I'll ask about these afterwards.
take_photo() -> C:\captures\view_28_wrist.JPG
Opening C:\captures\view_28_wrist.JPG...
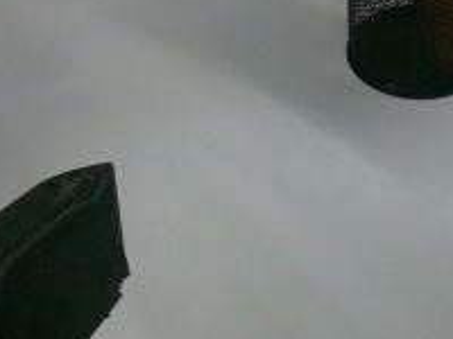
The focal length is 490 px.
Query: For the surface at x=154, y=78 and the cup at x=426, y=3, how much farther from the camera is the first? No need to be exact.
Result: around 9 centimeters
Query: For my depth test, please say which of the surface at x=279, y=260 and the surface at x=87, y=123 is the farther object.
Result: the surface at x=87, y=123
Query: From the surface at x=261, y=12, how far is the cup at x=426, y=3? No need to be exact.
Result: around 14 centimeters
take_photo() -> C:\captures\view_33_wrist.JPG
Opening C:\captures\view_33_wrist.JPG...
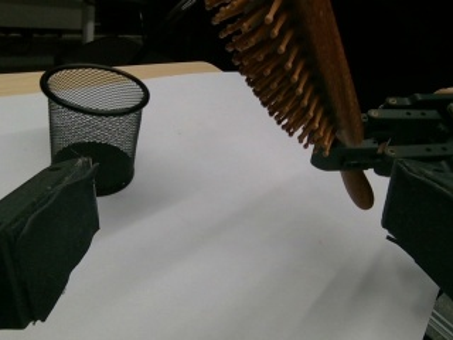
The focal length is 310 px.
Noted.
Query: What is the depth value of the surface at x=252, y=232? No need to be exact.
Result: around 33 centimeters
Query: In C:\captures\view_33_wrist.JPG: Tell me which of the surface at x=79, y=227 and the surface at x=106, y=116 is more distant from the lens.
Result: the surface at x=106, y=116
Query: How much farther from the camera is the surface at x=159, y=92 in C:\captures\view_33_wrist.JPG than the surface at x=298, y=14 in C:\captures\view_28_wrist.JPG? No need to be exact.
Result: 18 centimeters
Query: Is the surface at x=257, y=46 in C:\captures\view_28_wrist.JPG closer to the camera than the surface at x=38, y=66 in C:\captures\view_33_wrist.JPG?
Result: yes
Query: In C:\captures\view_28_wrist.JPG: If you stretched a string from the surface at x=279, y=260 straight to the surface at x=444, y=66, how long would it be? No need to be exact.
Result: around 13 centimeters
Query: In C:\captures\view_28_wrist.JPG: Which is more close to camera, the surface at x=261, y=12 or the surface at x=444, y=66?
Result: the surface at x=444, y=66
